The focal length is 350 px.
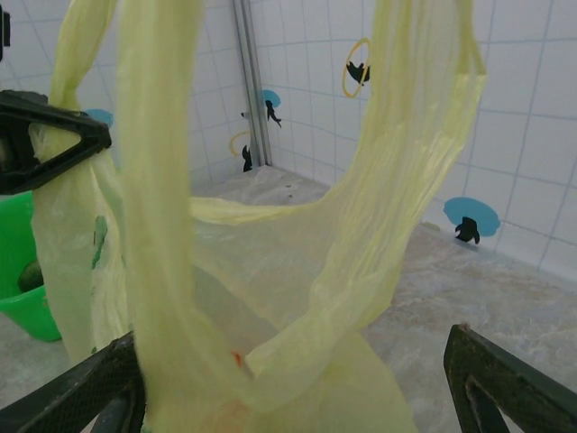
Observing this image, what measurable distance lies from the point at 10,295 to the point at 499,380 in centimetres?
57.8

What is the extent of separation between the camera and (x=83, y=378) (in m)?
0.066

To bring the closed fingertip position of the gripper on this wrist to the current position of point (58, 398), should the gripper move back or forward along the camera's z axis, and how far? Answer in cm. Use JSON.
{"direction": "back", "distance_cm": 3.5}

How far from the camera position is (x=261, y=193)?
0.776 m

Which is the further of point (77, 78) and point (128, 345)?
point (77, 78)

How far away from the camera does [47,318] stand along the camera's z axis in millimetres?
415

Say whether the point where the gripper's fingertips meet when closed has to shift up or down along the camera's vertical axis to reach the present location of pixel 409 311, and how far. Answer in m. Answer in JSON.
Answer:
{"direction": "down", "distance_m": 0.080}

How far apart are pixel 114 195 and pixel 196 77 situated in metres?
0.647

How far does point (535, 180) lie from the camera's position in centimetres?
45.6

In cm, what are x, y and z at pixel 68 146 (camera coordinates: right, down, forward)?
(-15.1, -4.7, 23.5)

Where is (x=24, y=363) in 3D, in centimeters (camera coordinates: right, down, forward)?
(-32.1, 17.5, 41.9)

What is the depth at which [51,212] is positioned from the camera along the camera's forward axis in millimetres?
254

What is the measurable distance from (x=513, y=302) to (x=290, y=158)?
599 millimetres

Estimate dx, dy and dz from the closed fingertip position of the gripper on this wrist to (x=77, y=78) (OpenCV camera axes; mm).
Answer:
(-139, -123, 127)

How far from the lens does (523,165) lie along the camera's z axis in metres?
0.462

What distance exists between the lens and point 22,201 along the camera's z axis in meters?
0.640

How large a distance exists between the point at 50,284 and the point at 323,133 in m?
0.599

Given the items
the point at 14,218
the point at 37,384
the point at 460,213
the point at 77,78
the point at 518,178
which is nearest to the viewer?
the point at 77,78

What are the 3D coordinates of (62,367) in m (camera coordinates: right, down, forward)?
(-0.268, 0.176, 0.407)

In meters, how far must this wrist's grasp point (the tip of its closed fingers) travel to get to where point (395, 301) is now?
0.380

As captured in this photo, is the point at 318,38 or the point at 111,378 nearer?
the point at 111,378

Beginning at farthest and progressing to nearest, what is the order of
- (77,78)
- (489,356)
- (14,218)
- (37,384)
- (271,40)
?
(271,40)
(14,218)
(37,384)
(77,78)
(489,356)

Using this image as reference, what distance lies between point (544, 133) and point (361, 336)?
334 mm

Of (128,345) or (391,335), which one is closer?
(128,345)

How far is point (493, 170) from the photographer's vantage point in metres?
0.496

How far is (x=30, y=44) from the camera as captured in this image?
61.0cm

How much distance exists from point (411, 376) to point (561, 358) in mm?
152
